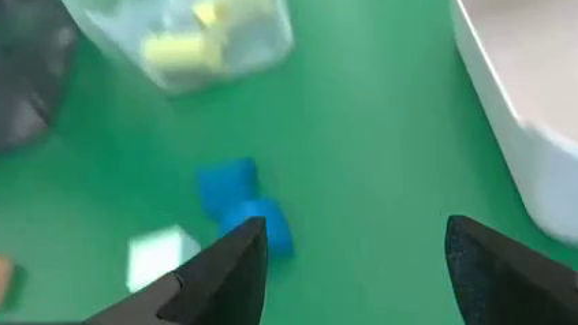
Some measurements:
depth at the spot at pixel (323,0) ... 15.3 inches
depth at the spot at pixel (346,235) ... 9.8 inches
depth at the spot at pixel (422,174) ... 10.1 inches
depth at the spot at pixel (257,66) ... 14.1 inches
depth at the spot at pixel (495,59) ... 11.3 inches
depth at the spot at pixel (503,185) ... 9.3 inches
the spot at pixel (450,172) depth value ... 9.9 inches
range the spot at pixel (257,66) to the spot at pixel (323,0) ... 3.6 inches
